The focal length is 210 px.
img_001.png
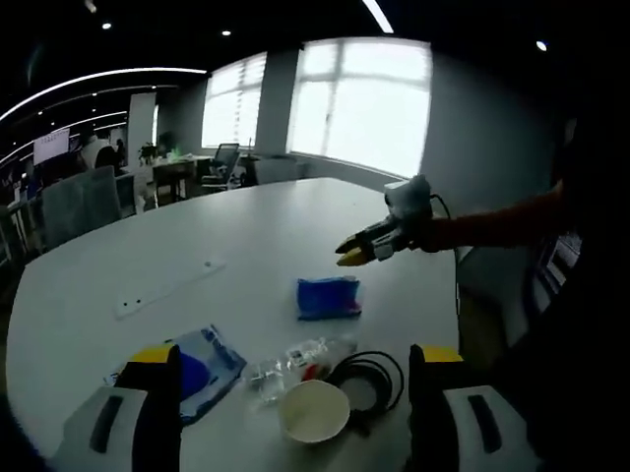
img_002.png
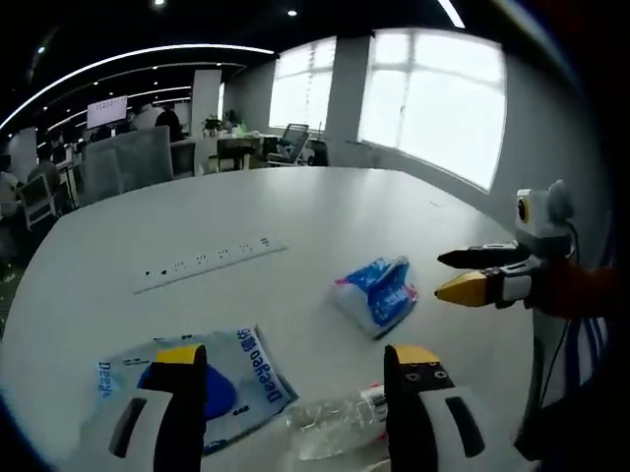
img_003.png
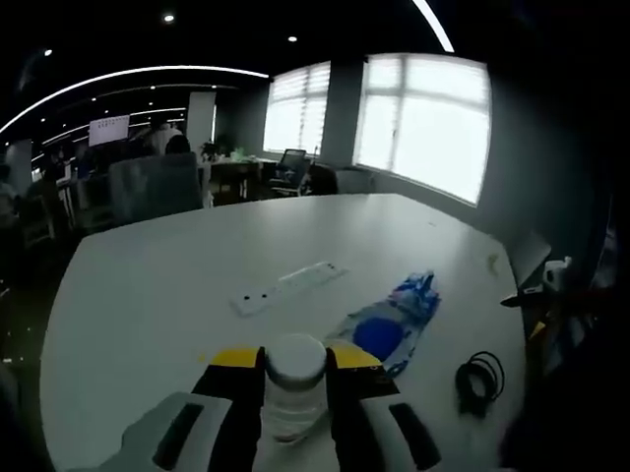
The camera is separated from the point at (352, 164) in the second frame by 2.25 metres.
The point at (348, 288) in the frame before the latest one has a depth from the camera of 0.28 metres.
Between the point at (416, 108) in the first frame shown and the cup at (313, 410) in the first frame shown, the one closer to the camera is the cup at (313, 410) in the first frame shown.
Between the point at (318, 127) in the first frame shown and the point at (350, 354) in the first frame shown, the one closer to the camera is the point at (350, 354) in the first frame shown.
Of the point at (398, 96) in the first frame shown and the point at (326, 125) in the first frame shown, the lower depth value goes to the point at (398, 96) in the first frame shown.
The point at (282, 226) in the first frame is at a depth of 0.70 metres.
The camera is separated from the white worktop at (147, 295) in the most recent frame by 0.34 metres.
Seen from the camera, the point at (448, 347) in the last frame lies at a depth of 0.29 metres.
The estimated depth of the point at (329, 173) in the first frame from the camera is 2.33 metres.
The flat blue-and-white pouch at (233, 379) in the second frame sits 0.17 metres from the camera.
